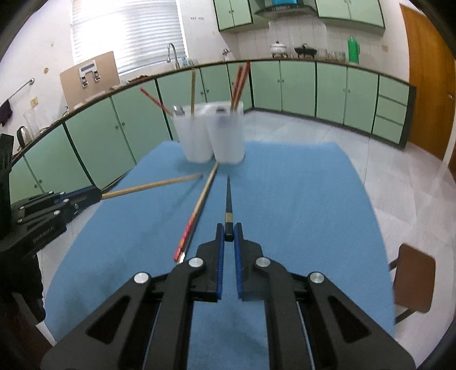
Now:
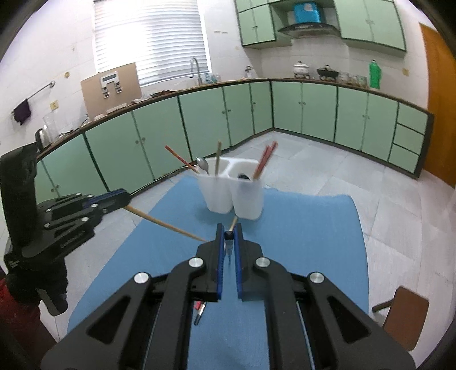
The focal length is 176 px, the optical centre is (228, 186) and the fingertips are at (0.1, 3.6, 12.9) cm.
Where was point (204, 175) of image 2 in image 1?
[180, 118]
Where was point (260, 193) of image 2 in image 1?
[239, 131]
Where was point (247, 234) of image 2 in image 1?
[231, 178]
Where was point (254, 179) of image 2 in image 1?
[232, 110]
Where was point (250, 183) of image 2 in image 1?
[228, 116]
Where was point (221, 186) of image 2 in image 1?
[198, 128]
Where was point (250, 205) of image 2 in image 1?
[230, 145]
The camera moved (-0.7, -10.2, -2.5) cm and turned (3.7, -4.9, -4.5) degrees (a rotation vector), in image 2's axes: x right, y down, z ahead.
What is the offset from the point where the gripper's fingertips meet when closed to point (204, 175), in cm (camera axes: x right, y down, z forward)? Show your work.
Same point in image 1: (180, 118)
Lens distortion: too large to triangulate
Estimated depth: about 37.2 cm
Right of the camera = (x - centre x) * depth / focal length = (204 - 228) * 37.2 / 176 = -5.1 cm
Down from the camera = (y - centre y) * depth / focal length = (175 - 186) * 37.2 / 176 = -2.3 cm
Offset = (right, down, depth) - fingertips = (-5.1, -2.3, 37.2) - (0.1, 3.6, 12.9) = (-5.2, -5.9, 24.3) cm
Between the fingers? no
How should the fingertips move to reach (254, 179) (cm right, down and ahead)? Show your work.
Same point in image 1: (232, 110)
Lens distortion: too large to triangulate
Estimated depth: about 33.7 cm
Right of the camera = (x - centre x) * depth / focal length = (254 - 228) * 33.7 / 176 = 5.0 cm
Down from the camera = (y - centre y) * depth / focal length = (179 - 186) * 33.7 / 176 = -1.3 cm
Offset = (right, down, depth) - fingertips = (5.0, -1.3, 33.7) - (0.1, 3.6, 12.9) = (4.9, -4.9, 20.8) cm
Between the fingers? no
